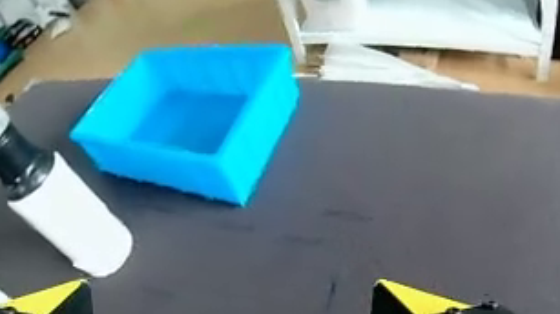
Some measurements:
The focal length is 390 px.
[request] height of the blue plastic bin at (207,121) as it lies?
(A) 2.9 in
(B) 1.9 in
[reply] (A) 2.9 in
